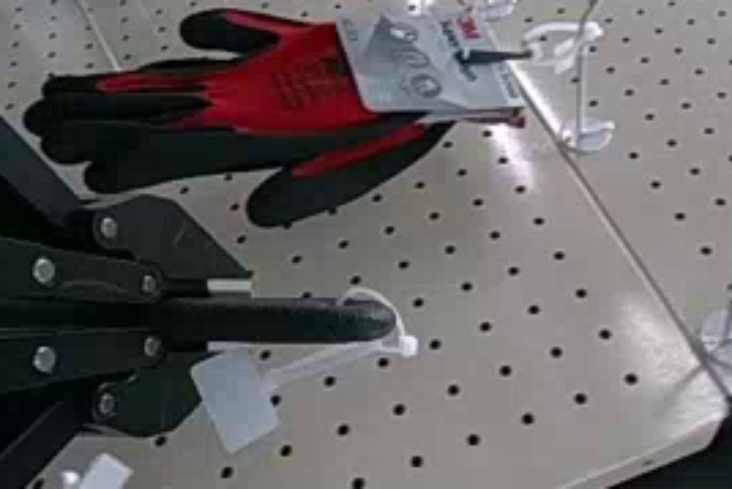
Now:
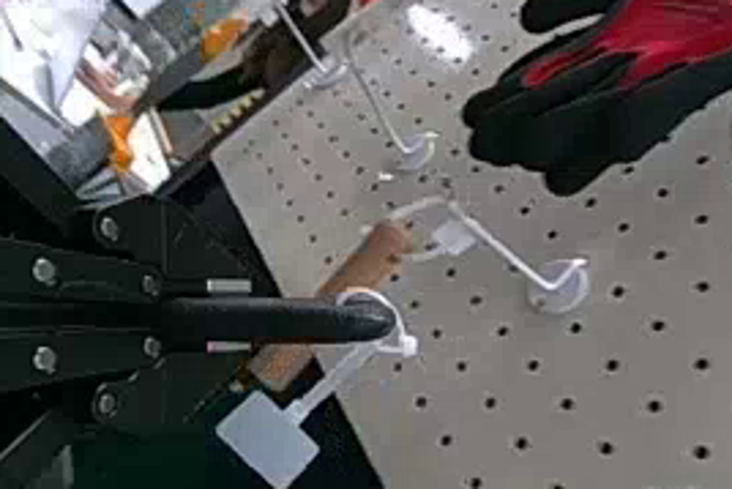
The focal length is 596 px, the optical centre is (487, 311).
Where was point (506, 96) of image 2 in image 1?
[72, 91]
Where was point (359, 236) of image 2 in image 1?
hidden
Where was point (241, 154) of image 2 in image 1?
[1, 14]
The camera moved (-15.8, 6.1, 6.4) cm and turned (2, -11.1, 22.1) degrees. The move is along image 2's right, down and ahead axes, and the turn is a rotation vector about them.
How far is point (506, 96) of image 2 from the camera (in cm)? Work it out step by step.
Same point in image 1: (72, 91)
Lens distortion: small
With the camera's turn undone = (72, 91) rotated by (-2, 11.1, -22.1) degrees = (185, 268)
Shift in x = 185 - 506 = -321 px
Pixels from centre = 185 - 487 = -302 px
Depth = (focal length × move right - pixels from centre × move ahead) / shift = (596 × (-15.8) - (-302) × 6.4) / (-321) = (-9416.8 - (-1932.8)) / (-321) = -7484 / (-321) = 23.3 cm
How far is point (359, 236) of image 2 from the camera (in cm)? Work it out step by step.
Same point in image 1: hidden, so can't triangulate
Estimated depth ≈ 40.9 cm
